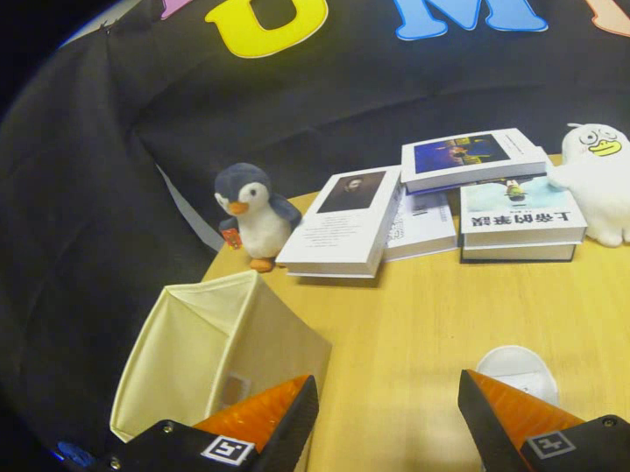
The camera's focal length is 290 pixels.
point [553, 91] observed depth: 42 cm.
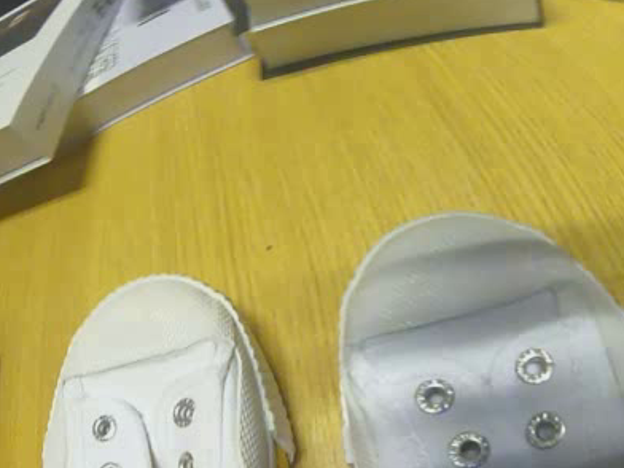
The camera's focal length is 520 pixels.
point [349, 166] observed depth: 23 cm.
